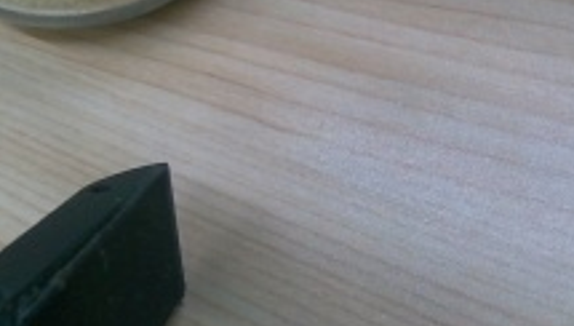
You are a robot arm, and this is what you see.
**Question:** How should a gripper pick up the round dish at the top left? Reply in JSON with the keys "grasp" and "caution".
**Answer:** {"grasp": "pinch the rim gently", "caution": "keep it level so anything in it does not spill"}

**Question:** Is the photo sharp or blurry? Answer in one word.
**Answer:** Blurry

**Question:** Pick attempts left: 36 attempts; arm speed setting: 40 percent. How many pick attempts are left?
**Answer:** 36 attempts left

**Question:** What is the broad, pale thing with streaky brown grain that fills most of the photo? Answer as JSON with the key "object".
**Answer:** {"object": "wooden table"}

**Question:** distance from camera to the table seen at [468, 92]? Answer in a sentence.
**Answer:** I'd estimate 15.2 cm.

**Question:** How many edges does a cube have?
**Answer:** A cube has 12 edges.

